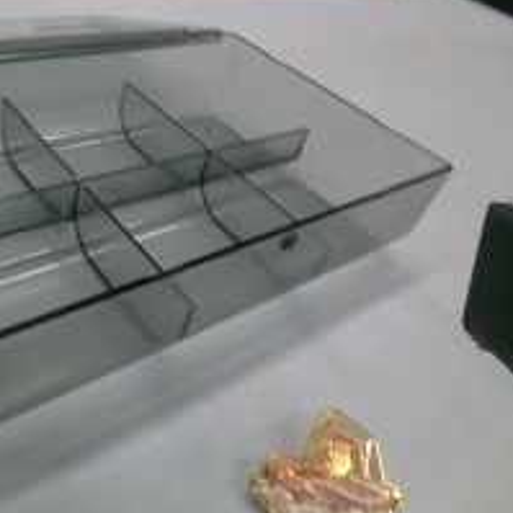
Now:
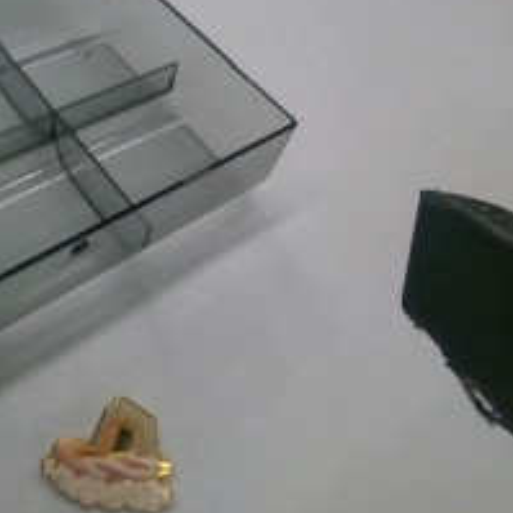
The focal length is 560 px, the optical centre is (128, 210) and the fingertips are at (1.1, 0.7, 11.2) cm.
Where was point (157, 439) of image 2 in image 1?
[378, 462]
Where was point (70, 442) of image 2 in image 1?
[283, 459]
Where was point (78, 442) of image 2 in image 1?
[291, 459]
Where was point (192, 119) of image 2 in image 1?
[317, 185]
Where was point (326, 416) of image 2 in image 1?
out of view
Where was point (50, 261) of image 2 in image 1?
[257, 251]
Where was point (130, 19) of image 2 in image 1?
[254, 95]
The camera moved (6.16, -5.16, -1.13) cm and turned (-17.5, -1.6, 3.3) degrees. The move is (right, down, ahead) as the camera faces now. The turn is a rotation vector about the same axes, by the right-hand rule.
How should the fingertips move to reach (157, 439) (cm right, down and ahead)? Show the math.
Match in image 1: (378, 462)
Lens distortion: small
Corrected for the turn = (378, 462) rotated by (17.5, 1.6, -3.3) degrees = (385, 264)
Disparity in x = 385 - 157 = 228 px
Pixels from centre = 385 - 128 = 257 px
Depth = (focal length × move right - pixels from centre × move ahead) / disparity = (560 × 6.16 - 257 × (-1.13)) / 228 = (3449.6 - (-290.41)) / 228 = 3740.01 / 228 = 16.4 cm
Right of the camera = (x - centre x) × depth / focal length = (157 - 128) × 16.4 / 560 = 0.8 cm
Down from the camera = (y - centre y) × depth / focal length = (439 - 210) × 16.4 / 560 = 6.7 cm
Offset = (right, down, depth) - fingertips = (0.8, 6.7, 16.4) - (1.1, 0.7, 11.2) = (-0.3, 6.0, 5.2) cm
If I closed now, would that point be between the fingertips? no
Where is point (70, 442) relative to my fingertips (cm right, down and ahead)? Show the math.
Match in image 1: (283, 459)
Lens distortion: small
Corrected for the turn = (283, 459) rotated by (17.5, 1.6, -3.3) degrees = (296, 266)
Disparity in x = 296 - 70 = 226 px
Pixels from centre = 296 - 128 = 168 px
Depth = (focal length × move right - pixels from centre × move ahead) / disparity = (560 × 6.16 - 168 × (-1.13)) / 226 = (3449.6 - (-189.84)) / 226 = 3639.44 / 226 = 16.1 cm
Right of the camera = (x - centre x) × depth / focal length = (70 - 128) × 16.1 / 560 = -1.7 cm
Down from the camera = (y - centre y) × depth / focal length = (442 - 210) × 16.1 / 560 = 6.7 cm
Offset = (right, down, depth) - fingertips = (-1.7, 6.7, 16.1) - (1.1, 0.7, 11.2) = (-2.8, 6.0, 4.9) cm
If I closed now, would that point be between the fingertips? no
